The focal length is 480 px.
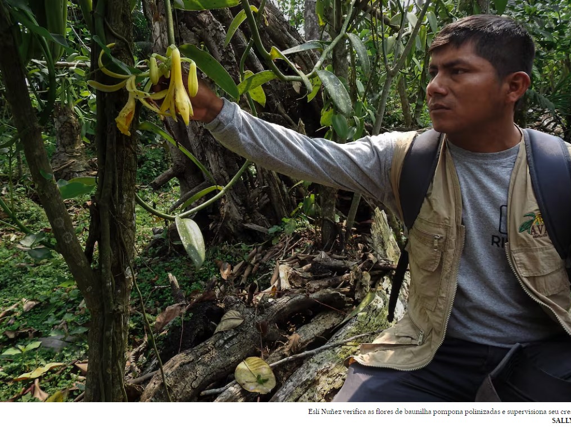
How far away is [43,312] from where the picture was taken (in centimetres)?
141

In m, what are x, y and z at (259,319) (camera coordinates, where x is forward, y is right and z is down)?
(1.22, -0.07, 0.27)

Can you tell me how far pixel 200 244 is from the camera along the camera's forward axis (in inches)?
29.5

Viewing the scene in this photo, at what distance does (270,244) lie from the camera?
1.79 metres

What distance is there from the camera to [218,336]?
1166 mm

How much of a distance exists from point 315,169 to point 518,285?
1.39ft

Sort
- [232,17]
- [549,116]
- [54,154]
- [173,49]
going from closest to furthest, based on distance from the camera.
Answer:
[173,49], [232,17], [54,154], [549,116]

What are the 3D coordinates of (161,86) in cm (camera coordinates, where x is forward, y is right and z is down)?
(65, -17, -17)

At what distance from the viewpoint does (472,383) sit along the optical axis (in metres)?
0.89

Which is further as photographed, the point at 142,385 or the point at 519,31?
the point at 142,385

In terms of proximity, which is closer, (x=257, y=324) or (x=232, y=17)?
(x=257, y=324)

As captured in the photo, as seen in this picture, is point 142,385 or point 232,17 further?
point 232,17

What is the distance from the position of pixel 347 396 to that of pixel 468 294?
29 centimetres

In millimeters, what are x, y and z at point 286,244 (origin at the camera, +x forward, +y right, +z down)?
(1715, 5, 109)

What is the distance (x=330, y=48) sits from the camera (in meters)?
1.06

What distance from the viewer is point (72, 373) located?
3.80 feet

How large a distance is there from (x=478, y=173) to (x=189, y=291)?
97 centimetres

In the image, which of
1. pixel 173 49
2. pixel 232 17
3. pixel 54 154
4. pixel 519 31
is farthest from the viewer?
pixel 54 154

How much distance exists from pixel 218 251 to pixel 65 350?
2.13 feet

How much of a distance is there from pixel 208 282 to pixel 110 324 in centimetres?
74

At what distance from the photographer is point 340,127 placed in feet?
3.79

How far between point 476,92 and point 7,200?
7.14 ft

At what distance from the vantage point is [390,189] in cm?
97
